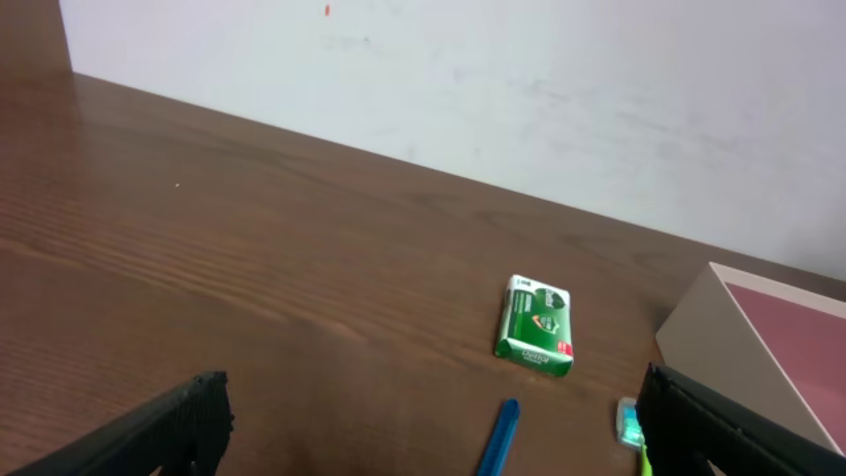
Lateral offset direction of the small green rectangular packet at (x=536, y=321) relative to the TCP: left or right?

right

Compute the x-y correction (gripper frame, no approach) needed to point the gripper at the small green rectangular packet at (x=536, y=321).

right by 8.8 cm / down by 13.9 cm

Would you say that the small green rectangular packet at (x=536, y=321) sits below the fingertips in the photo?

no

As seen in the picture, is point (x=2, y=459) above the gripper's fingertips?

no

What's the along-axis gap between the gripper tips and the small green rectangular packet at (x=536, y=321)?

21.0 cm

